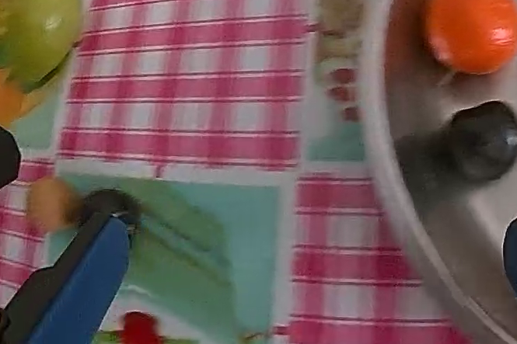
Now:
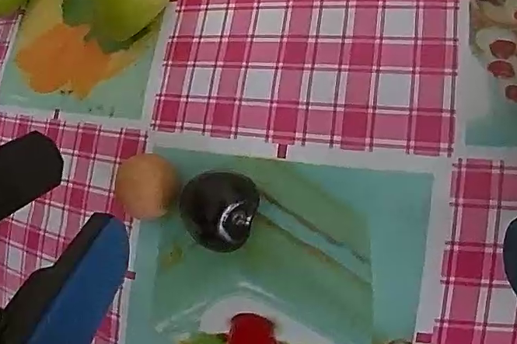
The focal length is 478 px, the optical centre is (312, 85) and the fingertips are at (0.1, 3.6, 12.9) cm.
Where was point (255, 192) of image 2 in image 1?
[136, 208]
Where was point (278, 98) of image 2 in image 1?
[157, 127]
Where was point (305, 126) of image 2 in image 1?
[177, 150]
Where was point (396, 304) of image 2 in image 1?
[254, 300]
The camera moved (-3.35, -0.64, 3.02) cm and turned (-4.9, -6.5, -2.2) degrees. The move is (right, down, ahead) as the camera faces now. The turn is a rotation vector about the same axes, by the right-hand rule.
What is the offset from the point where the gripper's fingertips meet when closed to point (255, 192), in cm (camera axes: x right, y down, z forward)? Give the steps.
Match in image 1: (136, 208)
Lens distortion: too large to triangulate
Depth: about 16.1 cm
Right of the camera = (x - centre x) * depth / focal length = (255 - 312) * 16.1 / 478 = -1.9 cm
Down from the camera = (y - centre y) * depth / focal length = (192 - 85) * 16.1 / 478 = 3.6 cm
Offset = (right, down, depth) - fingertips = (-1.9, 3.6, 16.1) - (0.1, 3.6, 12.9) = (-2.0, 0.0, 3.2) cm
Is that point where the fingertips would close? no
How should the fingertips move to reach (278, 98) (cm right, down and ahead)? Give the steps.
Match in image 1: (157, 127)
Lens distortion: too large to triangulate
Depth: about 18.1 cm
Right of the camera = (x - centre x) * depth / focal length = (278 - 312) * 18.1 / 478 = -1.3 cm
Down from the camera = (y - centre y) * depth / focal length = (98 - 85) * 18.1 / 478 = 0.5 cm
Offset = (right, down, depth) - fingertips = (-1.3, 0.5, 18.1) - (0.1, 3.6, 12.9) = (-1.4, -3.1, 5.2) cm
Is that point where the fingertips would close? no
